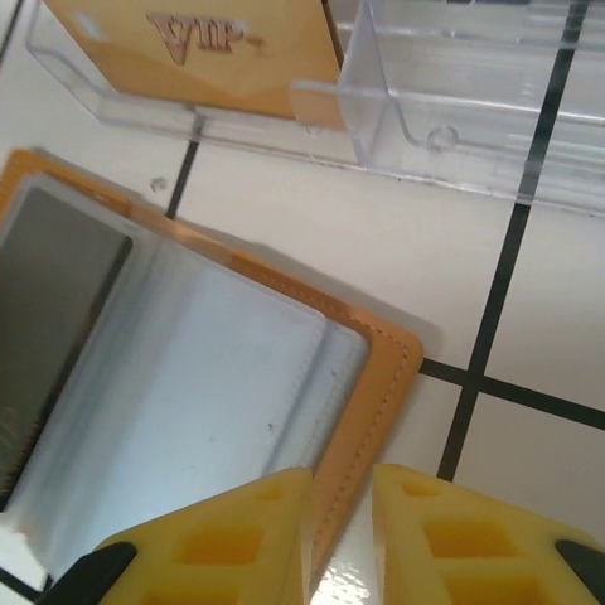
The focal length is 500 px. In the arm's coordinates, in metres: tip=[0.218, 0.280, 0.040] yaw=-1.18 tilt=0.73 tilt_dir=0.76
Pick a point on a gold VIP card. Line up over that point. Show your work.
Gold VIP card: pixel (216, 53)
Spot straight below the gripper: (382, 471)
Gap right in the image ≈ -0.032 m
Gap up in the image ≈ 0.105 m
Image right, in the arm's axes = (cos(yaw), sin(yaw)) = (cos(-1.18), sin(-1.18)) = (0.381, -0.925)
Image up, in the arm's axes = (-sin(yaw), cos(yaw)) = (0.925, 0.381)
Move = gap right · image right + gap up · image up = -0.032 · (0.381, -0.925) + 0.105 · (0.925, 0.381) = (0.085, 0.070) m
Target = tip + move = (0.218, 0.280) + (0.085, 0.070) = (0.303, 0.350) m
Distance to move = √(0.085² + 0.070²) = 0.110 m
Already lined up (within 0.02 m)? 0.110 ≥ 0.02, so no
